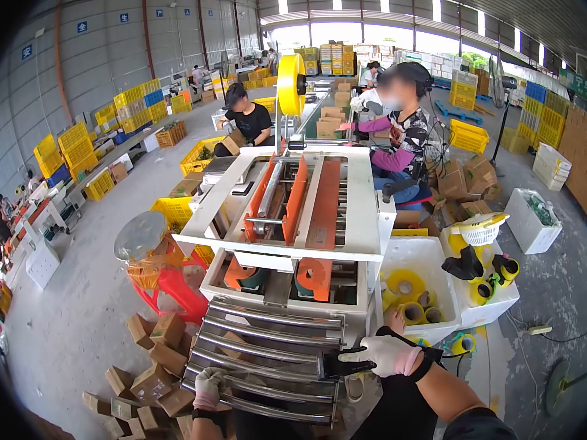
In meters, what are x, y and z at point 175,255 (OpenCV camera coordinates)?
(-0.559, 0.169, 0.951)

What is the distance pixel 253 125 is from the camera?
6.628 feet

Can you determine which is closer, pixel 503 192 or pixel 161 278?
pixel 161 278

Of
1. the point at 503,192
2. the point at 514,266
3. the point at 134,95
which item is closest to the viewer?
the point at 514,266

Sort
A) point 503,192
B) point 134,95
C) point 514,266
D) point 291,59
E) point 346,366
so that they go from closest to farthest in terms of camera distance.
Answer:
1. point 346,366
2. point 291,59
3. point 514,266
4. point 503,192
5. point 134,95

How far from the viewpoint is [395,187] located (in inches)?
22.46

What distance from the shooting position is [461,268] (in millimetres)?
780

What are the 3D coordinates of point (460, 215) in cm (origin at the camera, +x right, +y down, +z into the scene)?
(138.8, -3.0, 149.1)

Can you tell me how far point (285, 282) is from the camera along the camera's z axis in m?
0.680

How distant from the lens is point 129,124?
448.3 centimetres

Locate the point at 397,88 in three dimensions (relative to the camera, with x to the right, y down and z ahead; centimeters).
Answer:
(57.7, -74.4, 100.7)

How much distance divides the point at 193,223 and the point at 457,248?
1.156 metres

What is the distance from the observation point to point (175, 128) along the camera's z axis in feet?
12.749

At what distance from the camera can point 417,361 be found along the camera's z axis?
0.302 metres

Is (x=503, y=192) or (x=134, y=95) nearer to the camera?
(x=503, y=192)

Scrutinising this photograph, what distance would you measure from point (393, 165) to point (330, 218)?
24.51 inches

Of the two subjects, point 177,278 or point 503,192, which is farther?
point 503,192

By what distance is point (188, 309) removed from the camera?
40.55 inches

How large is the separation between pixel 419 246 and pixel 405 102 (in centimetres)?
81.6

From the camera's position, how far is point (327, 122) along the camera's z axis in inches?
67.20

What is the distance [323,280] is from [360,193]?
0.886 feet

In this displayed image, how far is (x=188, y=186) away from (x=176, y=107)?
7923 millimetres

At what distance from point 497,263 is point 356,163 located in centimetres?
89.5
